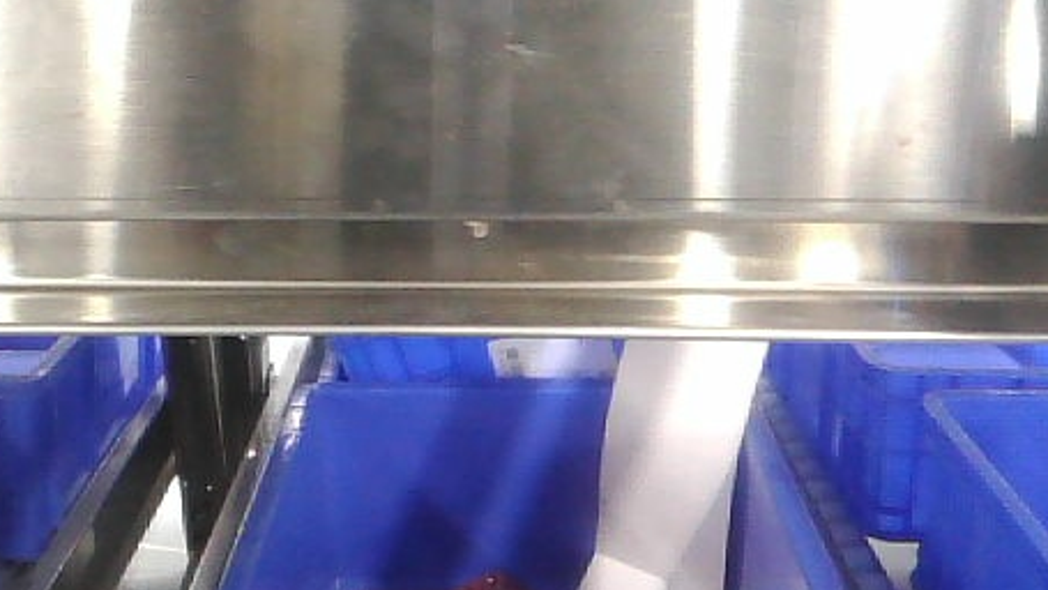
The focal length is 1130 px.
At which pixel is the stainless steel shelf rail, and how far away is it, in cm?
(832, 132), 26.5 cm
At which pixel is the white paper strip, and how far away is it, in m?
(680, 411), 0.841 m
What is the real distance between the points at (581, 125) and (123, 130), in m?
0.109
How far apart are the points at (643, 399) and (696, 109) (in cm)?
63.0
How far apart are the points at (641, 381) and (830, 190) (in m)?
0.615
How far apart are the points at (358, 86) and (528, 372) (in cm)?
68.9
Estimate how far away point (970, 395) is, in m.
0.907
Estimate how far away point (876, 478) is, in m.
0.977
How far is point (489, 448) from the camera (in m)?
0.893
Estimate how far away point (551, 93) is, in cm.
26.5
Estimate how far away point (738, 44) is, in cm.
26.0
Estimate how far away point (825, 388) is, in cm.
109.7
